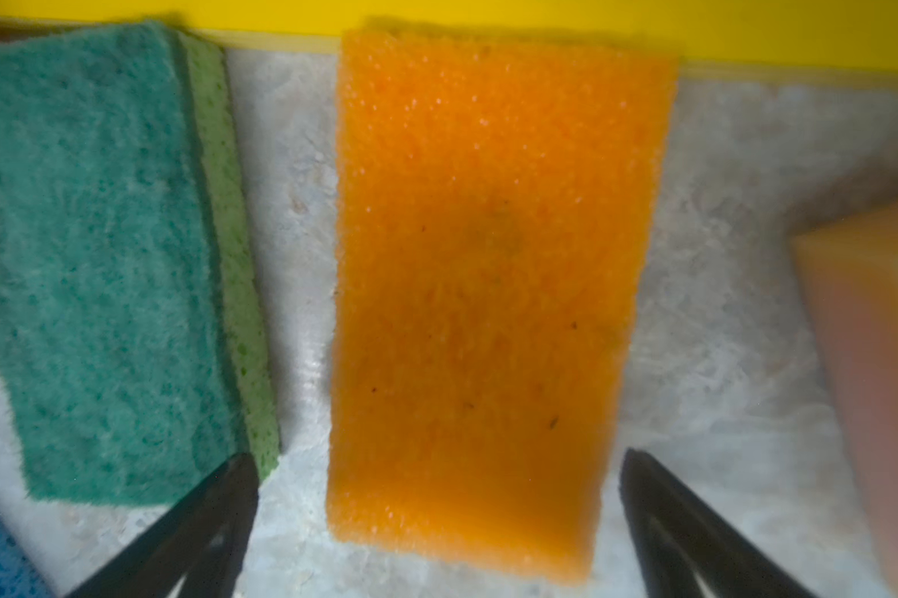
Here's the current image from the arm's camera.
**Question:** If a cloth is pulled across the picture starting from the right edge, which gets covered first: the orange foam sponge @ (504, 141) or the dark green sponge @ (91, 158)?
**Answer:** the orange foam sponge

**Question:** Suppose a toss meant for the orange foam sponge @ (504, 141) hit the dark green sponge @ (91, 158) instead. Did it go wide to the right or left of the target, as seen by the camera?
**Answer:** left

